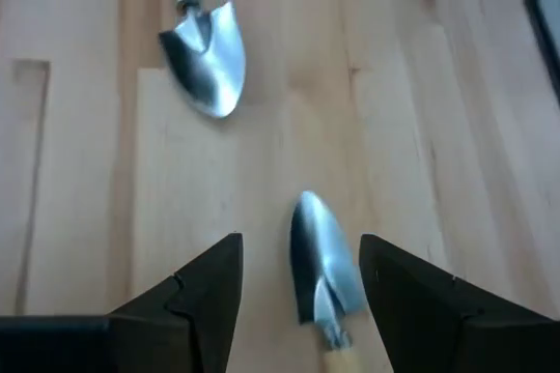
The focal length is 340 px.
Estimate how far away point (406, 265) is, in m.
0.08
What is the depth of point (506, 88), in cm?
25.9
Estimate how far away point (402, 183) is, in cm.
21.0
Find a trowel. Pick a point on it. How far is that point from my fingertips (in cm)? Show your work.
Where the fingertips would meet: at (303, 248), depth ~ 11.0 cm
Trowel: at (203, 47), depth ~ 18.9 cm
Forward = object depth - fingertip depth = 18.9 - 11.0 = 7.9 cm
Right of the fingertips ~ -4.9 cm
Down from the fingertips ~ -10.0 cm
Total distance = sqrt(forward**2 + right**2 + down**2) = sqrt(7.9**2 + (-4.9)**2 + (-10.0)**2) = 13.7 cm
